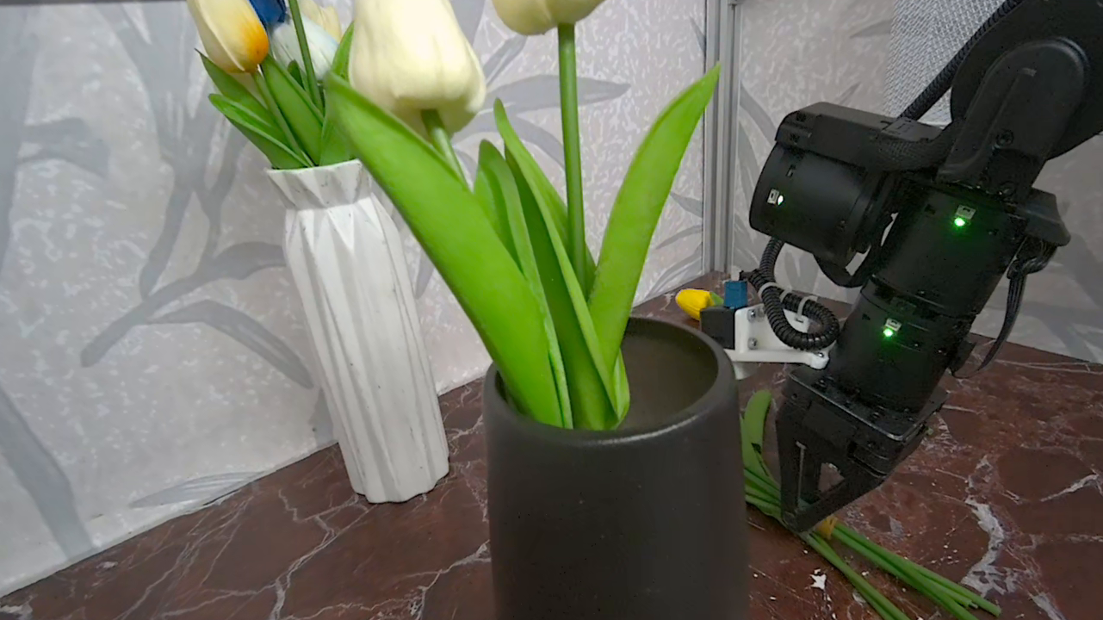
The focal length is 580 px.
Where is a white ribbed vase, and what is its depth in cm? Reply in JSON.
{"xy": [345, 255], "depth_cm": 38.1}
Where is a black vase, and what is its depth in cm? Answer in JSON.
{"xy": [621, 564], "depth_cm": 14.2}
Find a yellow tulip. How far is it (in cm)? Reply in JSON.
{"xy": [225, 18], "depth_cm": 30.6}
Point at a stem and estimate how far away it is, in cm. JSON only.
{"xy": [564, 29], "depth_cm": 16.2}
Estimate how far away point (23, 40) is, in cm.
38.2
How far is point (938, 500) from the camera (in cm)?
41.4
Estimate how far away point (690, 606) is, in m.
0.150
